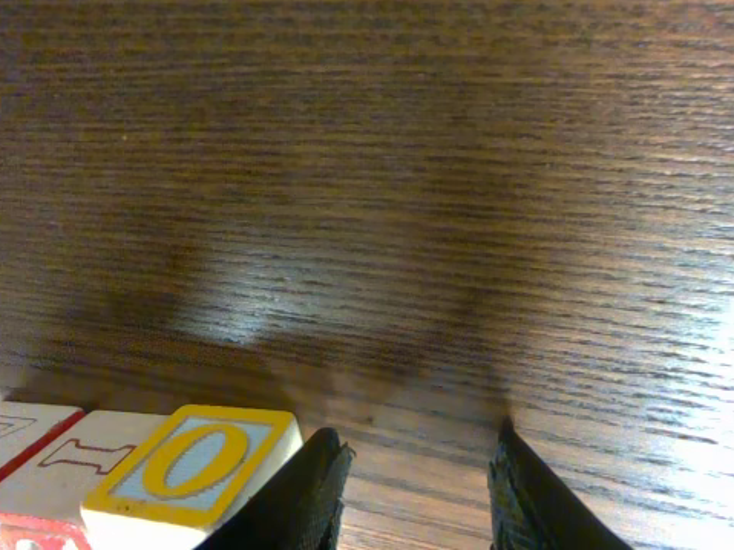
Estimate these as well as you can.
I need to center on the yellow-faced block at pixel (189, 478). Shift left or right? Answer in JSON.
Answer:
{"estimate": "left"}
